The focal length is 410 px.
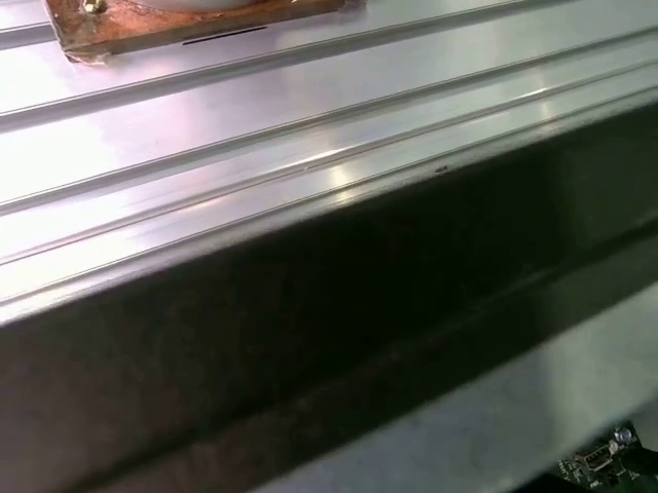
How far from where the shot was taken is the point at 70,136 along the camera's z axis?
7.25 inches

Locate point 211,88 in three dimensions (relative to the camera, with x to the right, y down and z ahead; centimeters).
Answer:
(-5.8, -8.1, 20.3)

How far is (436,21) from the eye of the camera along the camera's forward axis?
0.783ft

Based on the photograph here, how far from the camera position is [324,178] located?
0.695ft

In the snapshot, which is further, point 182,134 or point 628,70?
point 628,70

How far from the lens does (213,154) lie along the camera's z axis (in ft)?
0.66

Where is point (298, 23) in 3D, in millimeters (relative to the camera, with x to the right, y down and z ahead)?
(-15, -123, 219)

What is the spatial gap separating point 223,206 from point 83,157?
66mm

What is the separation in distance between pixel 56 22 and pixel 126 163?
7.0 centimetres

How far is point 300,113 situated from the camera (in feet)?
0.69

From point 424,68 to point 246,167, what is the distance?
0.12 m

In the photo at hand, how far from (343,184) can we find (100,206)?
117 millimetres

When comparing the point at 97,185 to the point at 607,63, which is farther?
the point at 607,63

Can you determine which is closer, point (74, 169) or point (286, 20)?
point (74, 169)

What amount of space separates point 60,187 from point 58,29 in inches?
2.83

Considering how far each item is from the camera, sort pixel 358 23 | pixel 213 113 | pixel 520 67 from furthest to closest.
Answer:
1. pixel 520 67
2. pixel 358 23
3. pixel 213 113

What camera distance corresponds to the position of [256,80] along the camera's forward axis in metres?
0.21

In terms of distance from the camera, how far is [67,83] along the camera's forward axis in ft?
0.61

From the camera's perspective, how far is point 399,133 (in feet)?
0.74

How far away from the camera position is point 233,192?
0.20 metres

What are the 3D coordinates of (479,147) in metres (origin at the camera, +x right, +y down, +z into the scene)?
(0.088, -0.060, 0.235)

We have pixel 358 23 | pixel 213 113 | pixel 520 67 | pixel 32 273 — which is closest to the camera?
pixel 32 273

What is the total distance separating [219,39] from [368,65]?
8.0 cm
